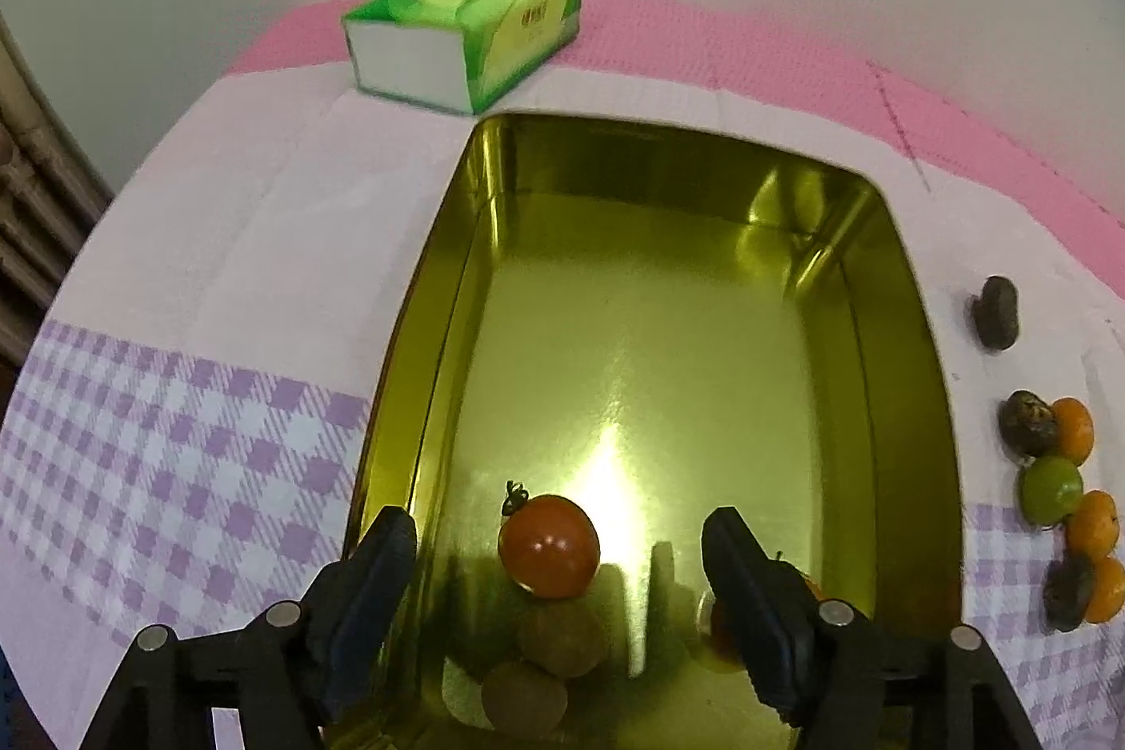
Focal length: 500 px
From the camera's point of view, which is nearer: the checked tablecloth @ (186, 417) or the gold tin?

the gold tin

Which one is farther, camera-wise: the green tissue pack or the red tomato?

the green tissue pack

Give me the width of the red tomato, please. Measure in cm.

roughly 2.9 cm

